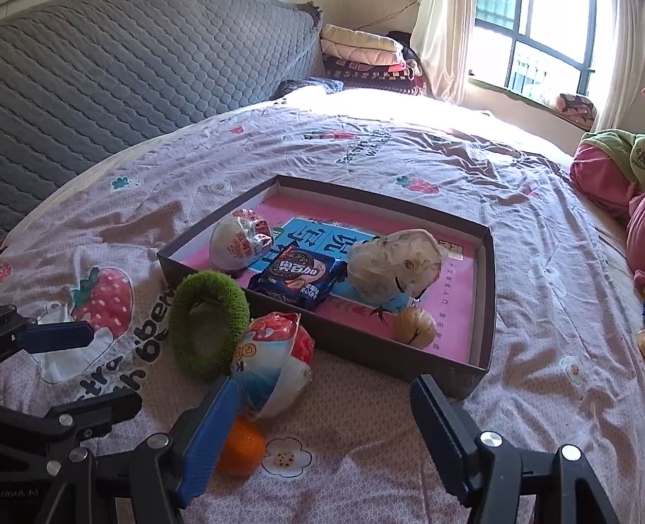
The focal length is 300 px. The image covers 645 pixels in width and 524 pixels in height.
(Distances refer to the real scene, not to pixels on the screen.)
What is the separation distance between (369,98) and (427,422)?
1.331 metres

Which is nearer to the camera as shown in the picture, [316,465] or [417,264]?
[316,465]

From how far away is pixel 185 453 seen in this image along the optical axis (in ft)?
0.211

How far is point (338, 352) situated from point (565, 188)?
751mm

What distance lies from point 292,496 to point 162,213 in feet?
1.228

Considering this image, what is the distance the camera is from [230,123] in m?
0.729

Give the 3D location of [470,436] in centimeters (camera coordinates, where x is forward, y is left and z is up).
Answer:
(7.0, -4.5, -5.1)

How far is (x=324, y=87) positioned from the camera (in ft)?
4.332

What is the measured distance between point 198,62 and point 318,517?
1.171 m

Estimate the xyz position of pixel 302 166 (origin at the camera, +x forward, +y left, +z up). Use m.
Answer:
(0.517, 0.036, 0.173)

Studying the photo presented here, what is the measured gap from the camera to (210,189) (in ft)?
1.388

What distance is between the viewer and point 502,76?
235.5 centimetres

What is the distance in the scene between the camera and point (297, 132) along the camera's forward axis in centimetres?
63.3

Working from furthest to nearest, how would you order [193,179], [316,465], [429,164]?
[429,164] > [193,179] > [316,465]

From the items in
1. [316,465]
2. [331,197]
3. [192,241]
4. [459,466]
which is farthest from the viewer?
[331,197]

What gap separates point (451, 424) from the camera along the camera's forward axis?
0.076 metres

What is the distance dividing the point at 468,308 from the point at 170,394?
0.870 feet

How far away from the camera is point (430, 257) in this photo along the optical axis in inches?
8.41

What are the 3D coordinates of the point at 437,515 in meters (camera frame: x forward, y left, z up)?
(0.120, -0.070, -0.148)

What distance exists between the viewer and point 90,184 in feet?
1.578

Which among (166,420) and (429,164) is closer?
(166,420)

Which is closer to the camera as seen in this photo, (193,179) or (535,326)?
(535,326)

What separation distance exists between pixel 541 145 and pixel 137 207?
4.718 feet
